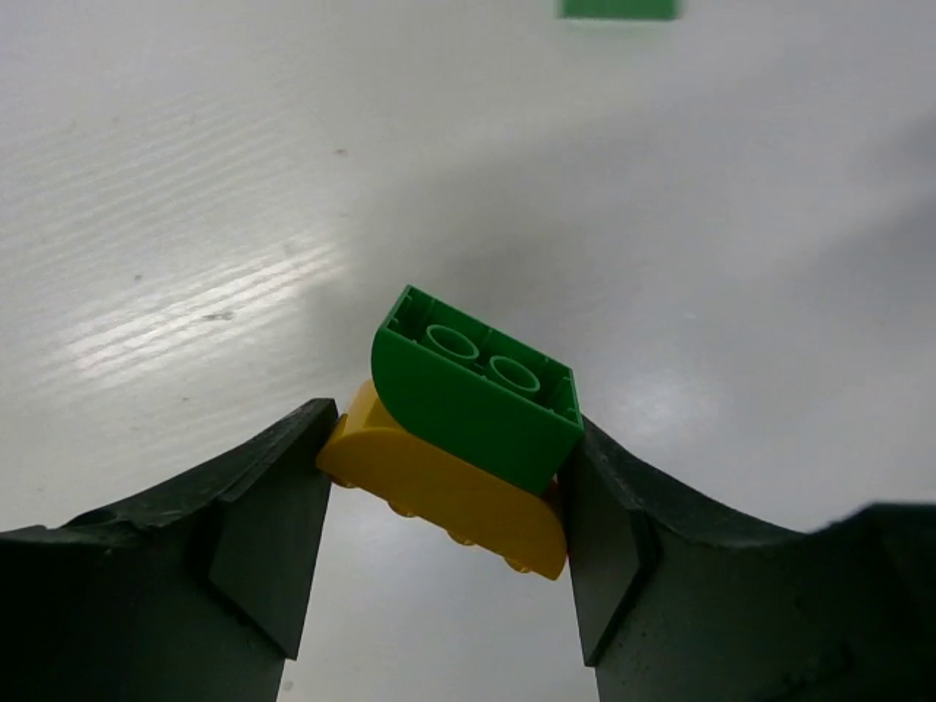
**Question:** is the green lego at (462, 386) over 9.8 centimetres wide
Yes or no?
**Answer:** no

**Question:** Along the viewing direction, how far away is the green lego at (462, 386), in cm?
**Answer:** around 11.2 centimetres

